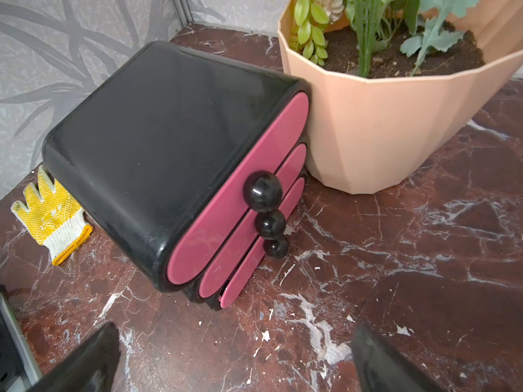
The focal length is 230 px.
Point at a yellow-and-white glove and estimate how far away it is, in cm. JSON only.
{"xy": [51, 215], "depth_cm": 43.2}
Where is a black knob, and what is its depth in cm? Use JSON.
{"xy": [262, 187], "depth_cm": 17.3}
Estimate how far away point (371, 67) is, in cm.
25.8
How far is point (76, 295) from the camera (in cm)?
35.0
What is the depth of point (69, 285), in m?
0.36
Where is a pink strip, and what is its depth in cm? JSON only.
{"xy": [209, 230], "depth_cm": 17.0}
